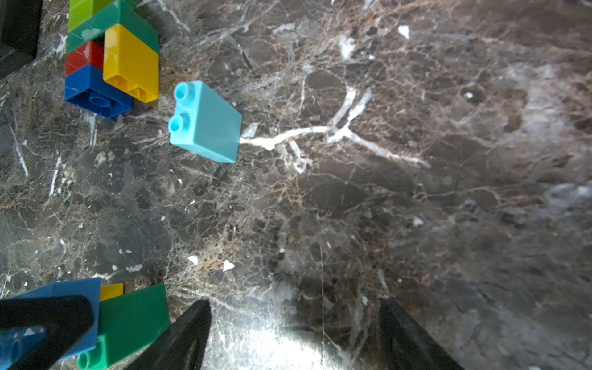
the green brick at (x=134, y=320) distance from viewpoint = 12.5 centimetres.
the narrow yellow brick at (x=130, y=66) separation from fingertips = 19.2 centimetres.
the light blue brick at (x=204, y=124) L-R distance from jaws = Left: 4.8 centimetres.
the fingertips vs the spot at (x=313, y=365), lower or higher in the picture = Higher.
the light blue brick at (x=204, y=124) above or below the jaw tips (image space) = Above.
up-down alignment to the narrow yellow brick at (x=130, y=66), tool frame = Up: 9.6 centimetres.
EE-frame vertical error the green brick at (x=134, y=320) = Down: 3.4 centimetres.
